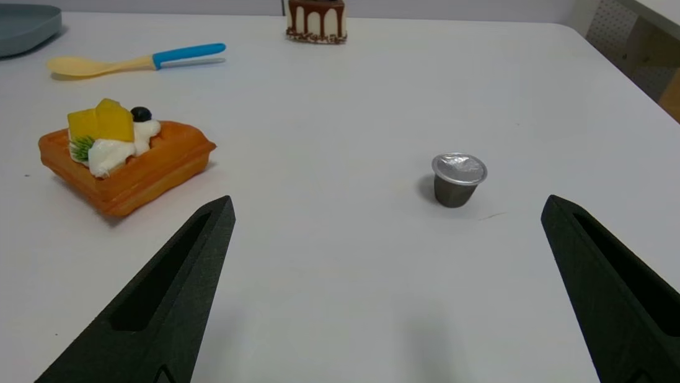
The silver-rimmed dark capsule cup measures 35 mm across.
